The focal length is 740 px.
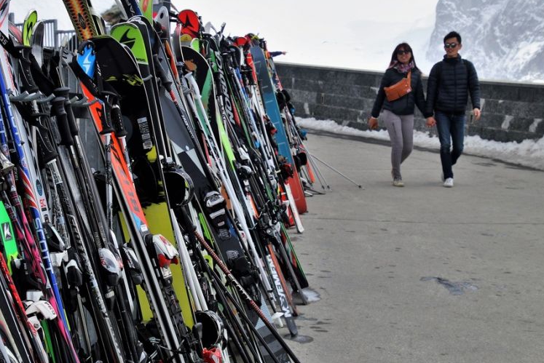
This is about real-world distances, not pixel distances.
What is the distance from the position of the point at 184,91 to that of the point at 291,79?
43.2ft

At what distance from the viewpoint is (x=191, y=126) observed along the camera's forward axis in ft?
12.5

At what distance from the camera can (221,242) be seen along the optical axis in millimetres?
3724

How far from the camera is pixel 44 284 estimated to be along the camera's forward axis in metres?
1.95

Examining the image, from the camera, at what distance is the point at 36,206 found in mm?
2050

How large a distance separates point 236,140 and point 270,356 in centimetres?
210

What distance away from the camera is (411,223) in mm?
7467

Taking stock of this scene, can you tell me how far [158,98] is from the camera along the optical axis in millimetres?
3136

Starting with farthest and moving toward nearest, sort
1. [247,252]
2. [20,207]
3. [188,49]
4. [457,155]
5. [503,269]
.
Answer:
[457,155] → [503,269] → [188,49] → [247,252] → [20,207]

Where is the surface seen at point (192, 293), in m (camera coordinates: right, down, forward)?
(-0.31, 0.44, 2.92)

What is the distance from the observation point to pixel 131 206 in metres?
2.66

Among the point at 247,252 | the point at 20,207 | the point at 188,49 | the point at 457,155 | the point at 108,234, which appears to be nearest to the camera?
the point at 20,207

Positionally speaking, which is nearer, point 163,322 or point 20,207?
point 20,207

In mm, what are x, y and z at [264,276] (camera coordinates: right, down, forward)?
(-43, 563, 4382)

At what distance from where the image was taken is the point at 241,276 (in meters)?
3.69

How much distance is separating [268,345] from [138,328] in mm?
990

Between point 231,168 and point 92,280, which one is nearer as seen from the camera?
point 92,280

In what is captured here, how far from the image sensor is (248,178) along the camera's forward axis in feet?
15.6

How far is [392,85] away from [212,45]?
13.1 ft

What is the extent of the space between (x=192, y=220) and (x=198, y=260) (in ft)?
0.84

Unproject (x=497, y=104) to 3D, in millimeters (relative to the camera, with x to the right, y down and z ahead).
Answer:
(3942, -1352, 12996)

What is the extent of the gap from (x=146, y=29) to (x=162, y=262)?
117 cm

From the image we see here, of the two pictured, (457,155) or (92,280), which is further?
(457,155)
